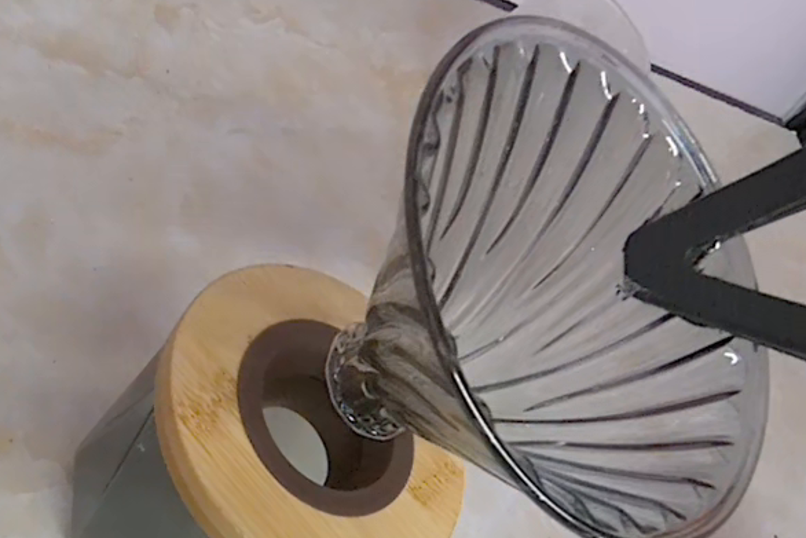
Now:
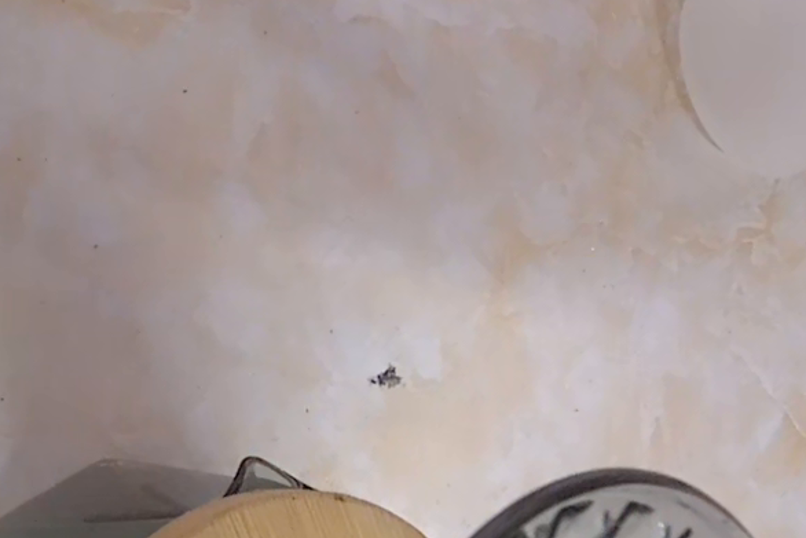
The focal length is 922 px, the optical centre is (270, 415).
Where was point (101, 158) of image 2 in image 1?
[86, 219]
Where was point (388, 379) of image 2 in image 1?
hidden
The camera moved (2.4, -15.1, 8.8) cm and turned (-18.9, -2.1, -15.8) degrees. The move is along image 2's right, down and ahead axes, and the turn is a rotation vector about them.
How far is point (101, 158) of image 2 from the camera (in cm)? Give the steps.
Same point in image 1: (86, 219)
Lens distortion: small, but non-square pixels can throw off triangulation
Depth ~ 26.2 cm
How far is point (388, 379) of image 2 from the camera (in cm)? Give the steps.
Same point in image 1: hidden, so can't triangulate
Depth ~ 31.2 cm
